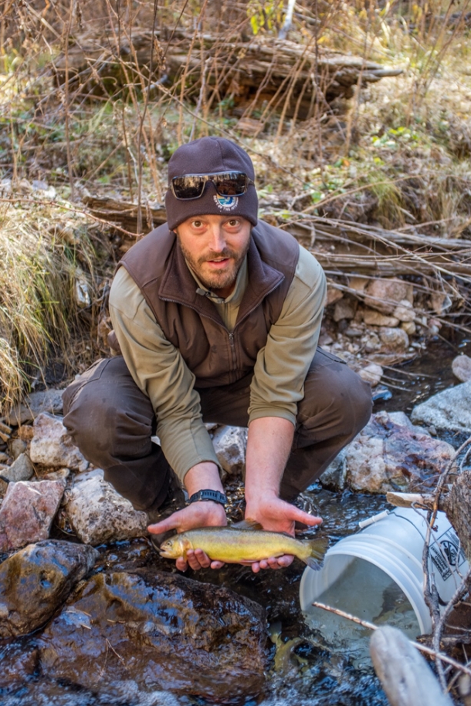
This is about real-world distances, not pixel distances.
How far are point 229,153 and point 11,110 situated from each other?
3932 millimetres

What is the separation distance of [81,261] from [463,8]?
187 inches

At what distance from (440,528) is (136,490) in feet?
4.53

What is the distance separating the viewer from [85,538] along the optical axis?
3.48 metres

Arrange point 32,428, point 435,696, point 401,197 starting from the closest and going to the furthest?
point 435,696
point 32,428
point 401,197

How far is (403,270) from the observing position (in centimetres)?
550

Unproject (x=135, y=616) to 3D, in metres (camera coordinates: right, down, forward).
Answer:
(-0.43, 1.14, 2.81)

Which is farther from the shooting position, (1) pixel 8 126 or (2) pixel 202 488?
(1) pixel 8 126

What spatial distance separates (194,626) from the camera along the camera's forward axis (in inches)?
109

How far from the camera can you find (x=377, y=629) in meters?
1.74

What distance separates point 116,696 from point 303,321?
1.74m

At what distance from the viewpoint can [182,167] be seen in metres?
2.77

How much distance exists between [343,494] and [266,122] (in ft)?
14.6

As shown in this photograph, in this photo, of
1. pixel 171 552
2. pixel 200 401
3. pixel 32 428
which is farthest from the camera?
pixel 32 428

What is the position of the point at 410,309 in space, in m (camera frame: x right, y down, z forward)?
(1.40, -0.35, 5.21)

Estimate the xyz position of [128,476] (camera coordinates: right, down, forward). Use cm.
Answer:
(-50, 57, 302)

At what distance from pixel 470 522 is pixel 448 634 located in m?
0.45

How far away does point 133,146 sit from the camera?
19.4 ft

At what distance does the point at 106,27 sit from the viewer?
5.79 metres

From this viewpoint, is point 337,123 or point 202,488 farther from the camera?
point 337,123

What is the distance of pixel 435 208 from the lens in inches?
240

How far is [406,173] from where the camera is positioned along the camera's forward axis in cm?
616
